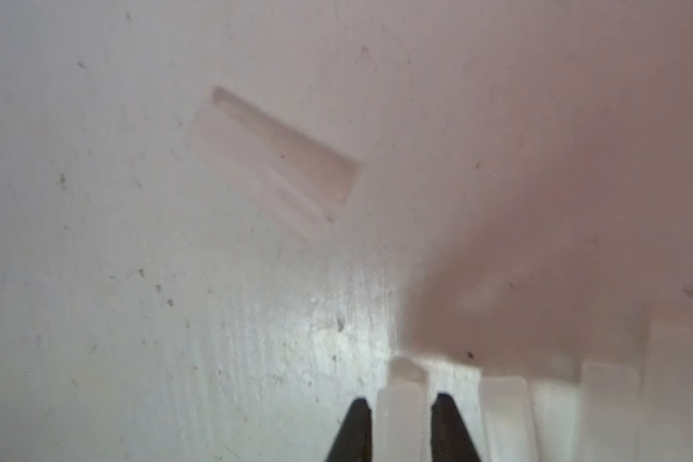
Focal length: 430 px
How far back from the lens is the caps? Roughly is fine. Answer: 4 in.
